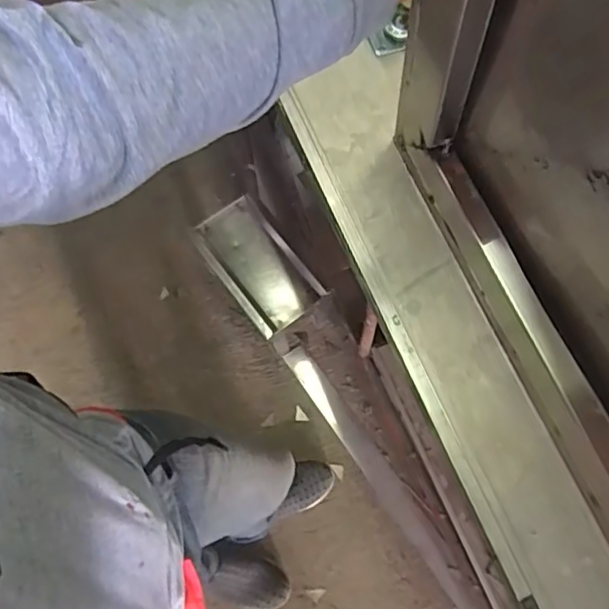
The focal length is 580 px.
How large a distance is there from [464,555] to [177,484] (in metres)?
0.834

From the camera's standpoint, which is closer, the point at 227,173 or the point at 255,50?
the point at 255,50

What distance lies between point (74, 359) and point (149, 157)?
1187mm

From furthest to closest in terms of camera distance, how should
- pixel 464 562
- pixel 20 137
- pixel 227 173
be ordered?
1. pixel 227 173
2. pixel 464 562
3. pixel 20 137

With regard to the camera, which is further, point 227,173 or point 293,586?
point 227,173

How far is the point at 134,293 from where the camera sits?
1453 millimetres

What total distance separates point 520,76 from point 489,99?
38mm

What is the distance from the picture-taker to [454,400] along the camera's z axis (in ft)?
1.997

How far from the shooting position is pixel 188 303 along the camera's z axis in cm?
144.7

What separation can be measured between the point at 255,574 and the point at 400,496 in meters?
0.341

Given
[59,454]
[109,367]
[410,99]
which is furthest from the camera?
[109,367]

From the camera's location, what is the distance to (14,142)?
0.893 feet

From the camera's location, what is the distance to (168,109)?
32.9cm

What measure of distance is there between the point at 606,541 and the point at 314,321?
2.926 ft

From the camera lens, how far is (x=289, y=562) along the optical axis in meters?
1.236

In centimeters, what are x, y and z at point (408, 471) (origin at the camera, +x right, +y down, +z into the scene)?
(22.7, 36.6, 126.7)

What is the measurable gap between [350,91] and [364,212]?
167 millimetres

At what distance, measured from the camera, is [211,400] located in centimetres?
136.9

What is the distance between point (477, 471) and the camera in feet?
1.930

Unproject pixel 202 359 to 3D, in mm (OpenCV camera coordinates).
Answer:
(-246, 131, 1404)

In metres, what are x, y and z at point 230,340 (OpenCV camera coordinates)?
(-0.180, 0.085, 1.408)

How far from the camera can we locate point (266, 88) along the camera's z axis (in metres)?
0.356

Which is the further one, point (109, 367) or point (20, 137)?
point (109, 367)
